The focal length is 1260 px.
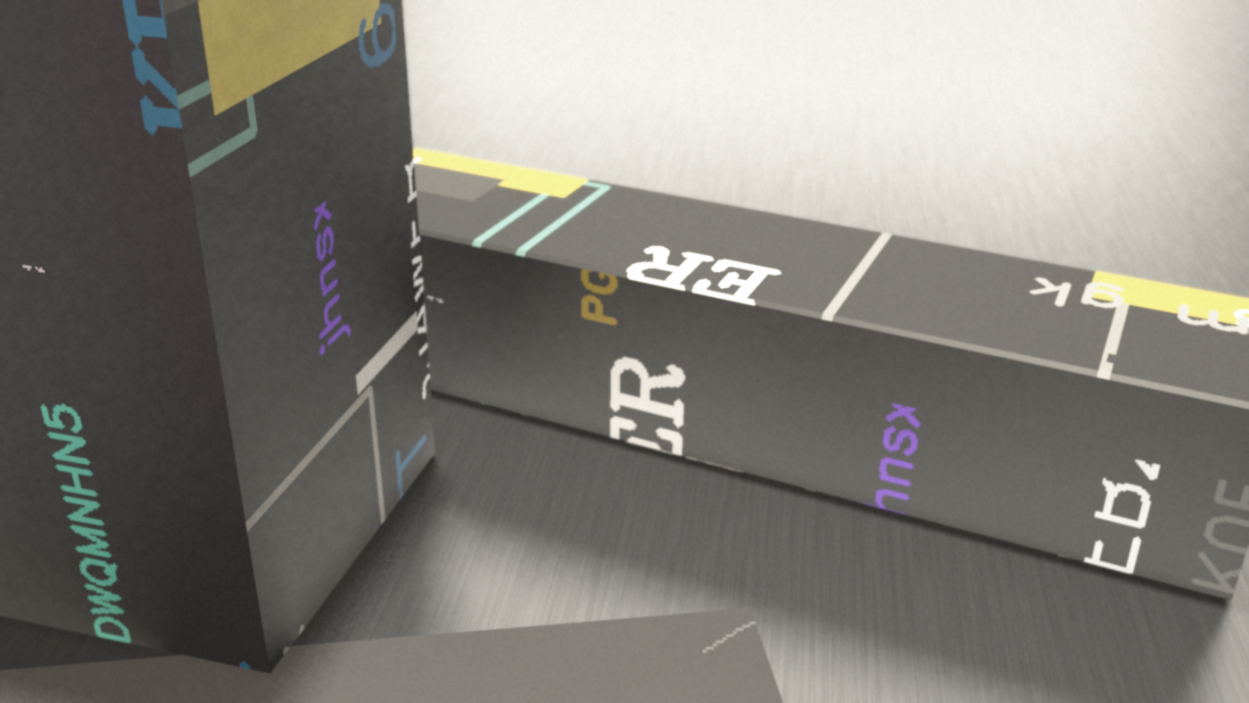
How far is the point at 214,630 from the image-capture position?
0.632 ft

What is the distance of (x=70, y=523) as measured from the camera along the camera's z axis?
19.0 cm

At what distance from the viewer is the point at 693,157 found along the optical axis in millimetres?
402

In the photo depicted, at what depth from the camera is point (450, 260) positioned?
0.829 feet

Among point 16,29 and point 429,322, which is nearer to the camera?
point 16,29

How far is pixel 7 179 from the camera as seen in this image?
0.163 metres

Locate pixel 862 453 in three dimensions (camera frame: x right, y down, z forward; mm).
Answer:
(43, 19, 231)

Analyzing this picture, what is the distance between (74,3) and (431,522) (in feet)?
0.371

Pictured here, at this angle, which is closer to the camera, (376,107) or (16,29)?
(16,29)

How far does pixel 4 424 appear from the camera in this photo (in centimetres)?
18.4

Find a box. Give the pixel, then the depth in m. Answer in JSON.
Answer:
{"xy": [851, 363], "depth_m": 0.224}

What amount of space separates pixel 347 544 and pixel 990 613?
0.109 metres

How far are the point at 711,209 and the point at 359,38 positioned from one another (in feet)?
0.308

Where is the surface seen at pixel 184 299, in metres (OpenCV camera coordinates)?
(-0.057, -0.007, 0.164)

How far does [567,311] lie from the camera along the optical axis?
246 millimetres

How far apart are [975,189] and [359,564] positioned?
0.779 ft

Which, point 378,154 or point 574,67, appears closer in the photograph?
point 378,154

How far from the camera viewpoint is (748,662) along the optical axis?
0.651ft
